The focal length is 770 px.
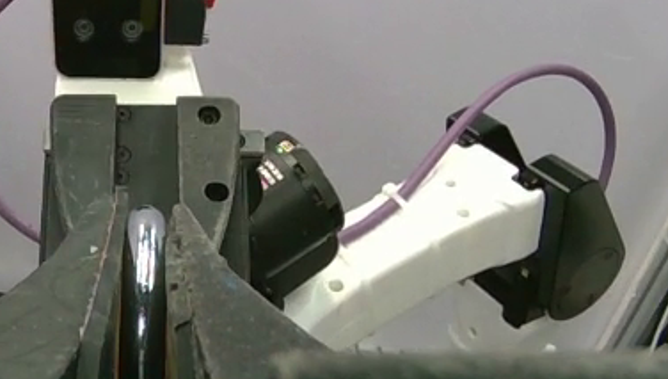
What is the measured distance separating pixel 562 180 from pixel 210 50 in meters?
0.444

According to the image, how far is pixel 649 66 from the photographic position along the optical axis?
844 mm

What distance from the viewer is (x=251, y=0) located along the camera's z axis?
77.7cm

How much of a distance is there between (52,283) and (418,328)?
35.05 inches

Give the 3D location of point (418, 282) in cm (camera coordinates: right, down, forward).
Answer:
(4.3, 4.9, 44.3)

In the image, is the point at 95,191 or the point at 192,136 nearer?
the point at 95,191

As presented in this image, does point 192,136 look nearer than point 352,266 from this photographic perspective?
Yes

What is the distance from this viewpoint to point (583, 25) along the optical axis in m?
0.819

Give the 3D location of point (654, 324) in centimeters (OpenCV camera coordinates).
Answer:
(34.4, 14.6, 96.5)

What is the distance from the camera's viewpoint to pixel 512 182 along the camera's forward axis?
46.0 centimetres

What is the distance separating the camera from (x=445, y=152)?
47.7 centimetres

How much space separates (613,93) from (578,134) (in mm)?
53

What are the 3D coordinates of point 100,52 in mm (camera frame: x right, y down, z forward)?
(-88, -51, 278)

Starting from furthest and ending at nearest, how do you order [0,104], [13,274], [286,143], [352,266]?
[13,274] → [0,104] → [352,266] → [286,143]

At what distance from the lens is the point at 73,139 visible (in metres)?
0.241

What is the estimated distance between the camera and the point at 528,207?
1.496 ft

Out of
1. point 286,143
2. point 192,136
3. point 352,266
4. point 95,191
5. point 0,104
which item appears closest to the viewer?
point 95,191

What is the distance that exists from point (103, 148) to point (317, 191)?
13.4cm

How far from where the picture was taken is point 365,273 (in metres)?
0.416

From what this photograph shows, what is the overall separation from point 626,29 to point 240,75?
381 millimetres

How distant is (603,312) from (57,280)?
958 mm

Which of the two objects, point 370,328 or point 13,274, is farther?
point 13,274

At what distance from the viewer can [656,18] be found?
82.2cm
